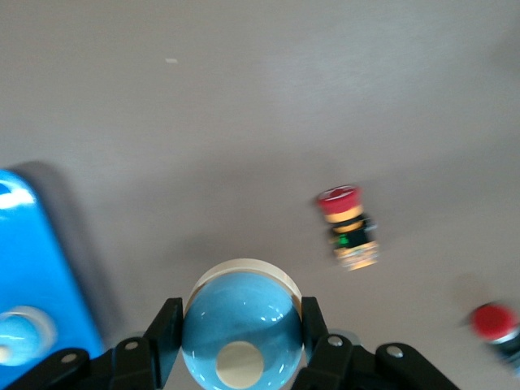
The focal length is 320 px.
The physical width of the red push button comes out to 4.2 centimetres.
The estimated length of the red push button is 8.2 centimetres.
The blue bell is at a depth of 13.0 centimetres.
